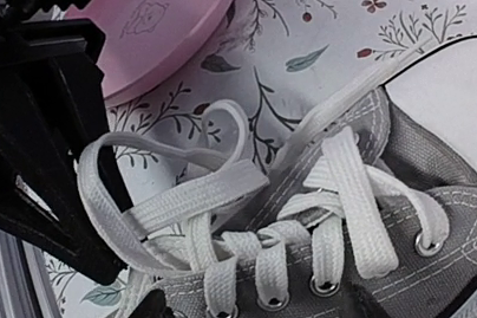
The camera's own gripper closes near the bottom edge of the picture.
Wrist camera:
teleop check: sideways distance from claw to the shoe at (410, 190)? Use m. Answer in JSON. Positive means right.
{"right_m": 0.043}
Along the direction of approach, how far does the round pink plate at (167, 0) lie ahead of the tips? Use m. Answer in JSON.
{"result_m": 0.260}
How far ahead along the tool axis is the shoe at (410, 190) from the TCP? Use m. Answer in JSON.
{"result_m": 0.021}
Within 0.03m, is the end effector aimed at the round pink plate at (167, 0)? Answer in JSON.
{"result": false}
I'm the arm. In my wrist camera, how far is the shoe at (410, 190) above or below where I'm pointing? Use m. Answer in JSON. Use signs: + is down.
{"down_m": -0.020}
